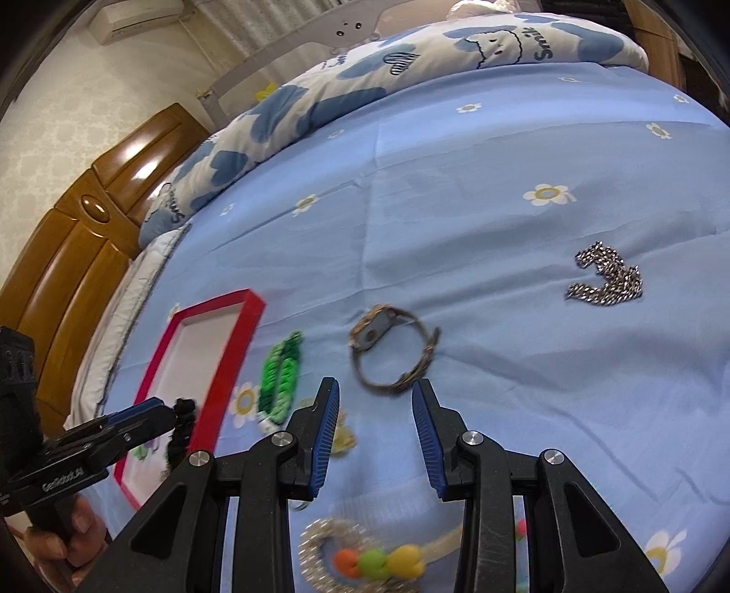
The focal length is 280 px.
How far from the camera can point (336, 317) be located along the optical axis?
240 mm

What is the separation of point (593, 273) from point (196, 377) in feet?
1.358

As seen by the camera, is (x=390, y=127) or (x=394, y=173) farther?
(x=390, y=127)

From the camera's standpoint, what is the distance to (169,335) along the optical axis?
364 mm

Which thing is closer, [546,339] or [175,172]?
[546,339]

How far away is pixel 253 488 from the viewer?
0.185 ft

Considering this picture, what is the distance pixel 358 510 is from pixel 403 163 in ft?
1.264

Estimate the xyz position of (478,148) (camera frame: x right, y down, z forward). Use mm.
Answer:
(137, -210, 294)

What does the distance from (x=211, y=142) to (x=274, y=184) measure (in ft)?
1.866

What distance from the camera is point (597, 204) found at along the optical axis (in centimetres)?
17.8

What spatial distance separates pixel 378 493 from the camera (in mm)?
141

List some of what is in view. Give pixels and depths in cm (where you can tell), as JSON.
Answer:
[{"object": "watch", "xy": [392, 356], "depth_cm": 19.6}, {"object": "wooden headboard", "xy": [77, 255]}, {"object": "pearl bracelet", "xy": [329, 551]}]

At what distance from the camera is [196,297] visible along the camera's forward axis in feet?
1.363

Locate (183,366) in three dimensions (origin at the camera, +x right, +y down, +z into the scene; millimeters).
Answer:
(-257, 72, 319)

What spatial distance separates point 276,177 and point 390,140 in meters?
0.295

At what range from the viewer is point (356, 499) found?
0.470 feet

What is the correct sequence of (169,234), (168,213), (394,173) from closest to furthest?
(394,173)
(169,234)
(168,213)

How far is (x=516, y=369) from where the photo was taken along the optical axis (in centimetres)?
15.0
